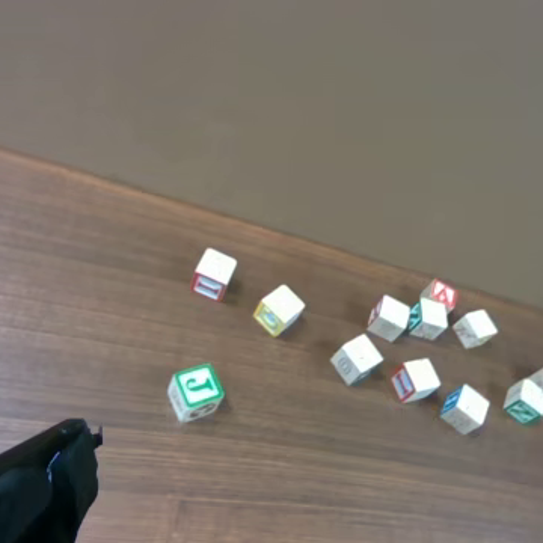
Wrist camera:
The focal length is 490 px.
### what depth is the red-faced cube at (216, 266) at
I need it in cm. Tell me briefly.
43.5 cm, roughly.

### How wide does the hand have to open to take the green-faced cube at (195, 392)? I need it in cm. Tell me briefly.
Somewhere near 4.0 cm.

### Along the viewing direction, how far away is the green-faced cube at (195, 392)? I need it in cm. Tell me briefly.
The green-faced cube at (195, 392) sits about 35.9 cm away.

